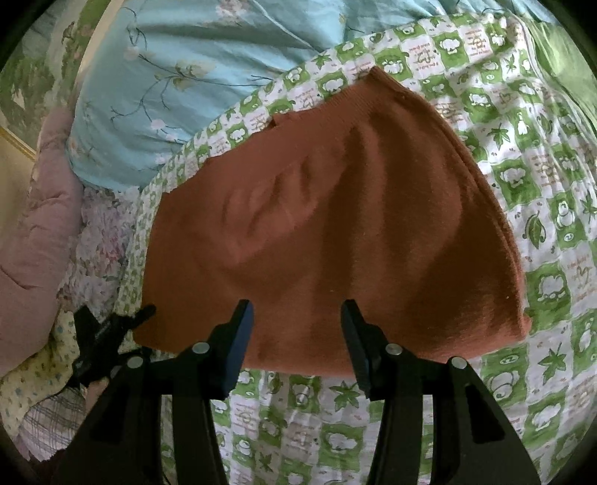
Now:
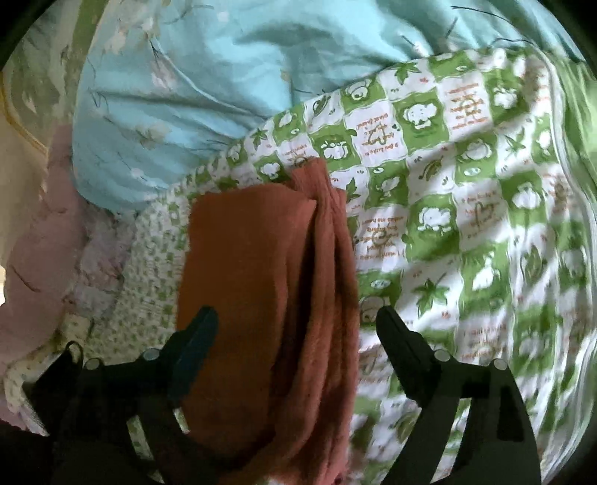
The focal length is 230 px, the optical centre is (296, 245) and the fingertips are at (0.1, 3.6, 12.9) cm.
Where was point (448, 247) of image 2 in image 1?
[493, 114]
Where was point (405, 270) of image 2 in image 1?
[474, 129]
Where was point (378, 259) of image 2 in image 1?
[453, 123]
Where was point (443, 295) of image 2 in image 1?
[506, 134]
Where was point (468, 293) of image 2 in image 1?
[518, 135]
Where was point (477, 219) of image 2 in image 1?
[503, 100]
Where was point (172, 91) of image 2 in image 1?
[240, 19]
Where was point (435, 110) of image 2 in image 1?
[458, 43]
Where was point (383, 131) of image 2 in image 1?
[427, 54]
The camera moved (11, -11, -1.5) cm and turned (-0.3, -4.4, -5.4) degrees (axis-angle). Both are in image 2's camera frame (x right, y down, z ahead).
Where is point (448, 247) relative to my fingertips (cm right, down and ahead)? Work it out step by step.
In image 1: (493, 114)
Lens distortion: too large to triangulate
Depth ≈ 12.7 cm
Right of the camera ≈ 10.0 cm
Down from the camera ≈ 0.1 cm
From the fingertips = (right, down, depth) - fingertips = (10.0, 0.1, 12.7) - (0.1, 3.6, 12.9) = (9.9, -3.5, -0.2) cm
Is that point where the fingertips would close? no
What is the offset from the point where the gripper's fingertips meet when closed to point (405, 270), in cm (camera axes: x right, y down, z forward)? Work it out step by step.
In image 1: (474, 129)
Lens distortion: too large to triangulate
Depth ≈ 14.3 cm
Right of the camera ≈ 7.4 cm
Down from the camera ≈ 1.7 cm
From the fingertips = (right, down, depth) - fingertips = (7.4, 1.7, 14.3) - (0.1, 3.6, 12.9) = (7.3, -1.9, 1.4) cm
Is that point where the fingertips would close? no
